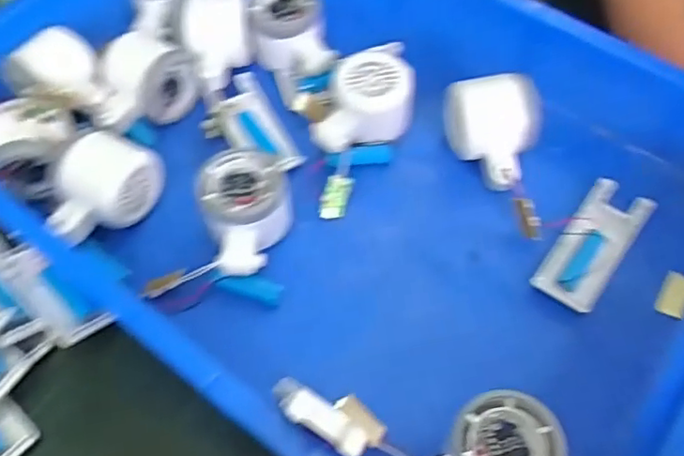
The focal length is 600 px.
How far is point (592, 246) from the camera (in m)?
0.415
